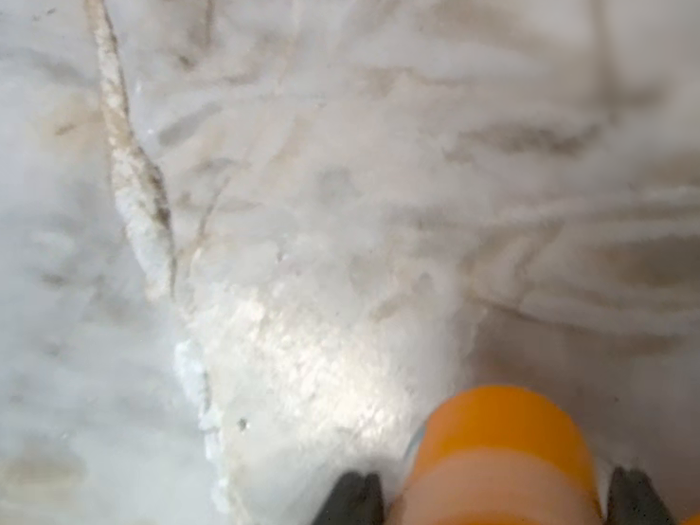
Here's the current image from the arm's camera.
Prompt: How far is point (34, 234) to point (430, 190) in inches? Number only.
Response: 3.2

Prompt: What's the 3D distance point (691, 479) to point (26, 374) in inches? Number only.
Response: 5.3

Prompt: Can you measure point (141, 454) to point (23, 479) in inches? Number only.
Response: 1.0

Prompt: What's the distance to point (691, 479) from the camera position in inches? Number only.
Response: 4.7

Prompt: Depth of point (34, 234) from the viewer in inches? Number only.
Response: 5.9

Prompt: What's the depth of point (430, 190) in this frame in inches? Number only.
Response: 4.9

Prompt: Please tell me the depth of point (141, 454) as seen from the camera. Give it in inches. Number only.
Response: 5.9

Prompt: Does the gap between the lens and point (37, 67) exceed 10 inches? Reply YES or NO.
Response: NO

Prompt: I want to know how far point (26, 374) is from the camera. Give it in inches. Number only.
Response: 6.1

